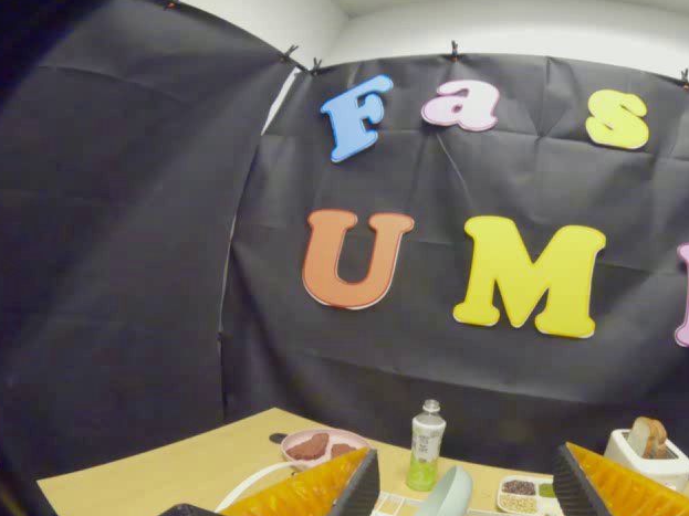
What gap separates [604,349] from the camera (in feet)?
2.030

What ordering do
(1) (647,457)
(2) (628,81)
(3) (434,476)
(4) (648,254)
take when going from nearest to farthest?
(1) (647,457) < (3) (434,476) < (4) (648,254) < (2) (628,81)

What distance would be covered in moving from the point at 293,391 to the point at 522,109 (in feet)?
3.697

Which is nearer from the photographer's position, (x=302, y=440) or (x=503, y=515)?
(x=503, y=515)

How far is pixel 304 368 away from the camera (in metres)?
0.962

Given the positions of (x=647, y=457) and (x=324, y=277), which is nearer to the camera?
(x=647, y=457)

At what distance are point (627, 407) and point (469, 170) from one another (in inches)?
31.30

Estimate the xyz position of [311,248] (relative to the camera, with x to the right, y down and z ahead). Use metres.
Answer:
(-0.097, -0.034, 1.027)

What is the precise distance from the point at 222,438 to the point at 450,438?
1.865ft

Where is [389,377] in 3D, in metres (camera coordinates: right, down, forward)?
(0.103, 0.342, 0.848)

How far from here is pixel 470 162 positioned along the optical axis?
0.866 metres

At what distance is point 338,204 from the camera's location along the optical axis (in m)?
1.025

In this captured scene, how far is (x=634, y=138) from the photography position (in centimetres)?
66.9

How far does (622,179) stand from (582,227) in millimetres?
194

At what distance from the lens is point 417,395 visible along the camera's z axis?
2.641 feet

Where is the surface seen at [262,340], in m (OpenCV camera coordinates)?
(-0.263, 0.271, 1.050)

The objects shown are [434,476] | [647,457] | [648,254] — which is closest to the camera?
[647,457]

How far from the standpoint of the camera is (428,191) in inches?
35.64

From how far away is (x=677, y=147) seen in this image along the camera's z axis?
59.8 centimetres

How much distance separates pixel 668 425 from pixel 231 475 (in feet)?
3.276

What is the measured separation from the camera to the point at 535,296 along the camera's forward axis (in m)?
0.728

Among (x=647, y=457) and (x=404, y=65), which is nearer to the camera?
(x=647, y=457)

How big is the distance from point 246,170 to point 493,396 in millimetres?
1113
